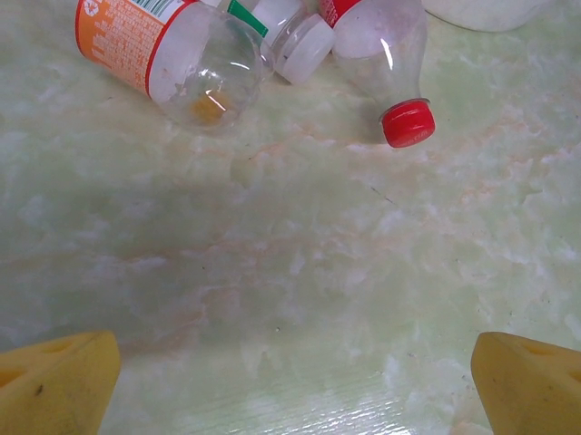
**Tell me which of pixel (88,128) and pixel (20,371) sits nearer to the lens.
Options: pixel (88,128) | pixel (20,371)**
pixel (20,371)

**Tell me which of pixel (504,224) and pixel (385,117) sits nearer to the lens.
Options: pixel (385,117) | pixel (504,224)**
pixel (385,117)

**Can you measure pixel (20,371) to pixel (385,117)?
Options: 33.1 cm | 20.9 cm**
20.9 cm

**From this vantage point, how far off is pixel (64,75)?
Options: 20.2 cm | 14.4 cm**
20.2 cm

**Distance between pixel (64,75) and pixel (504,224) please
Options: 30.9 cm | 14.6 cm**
30.9 cm

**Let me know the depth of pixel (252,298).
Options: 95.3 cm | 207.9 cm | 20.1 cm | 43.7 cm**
20.1 cm

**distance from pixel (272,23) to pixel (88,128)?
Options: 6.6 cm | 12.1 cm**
12.1 cm

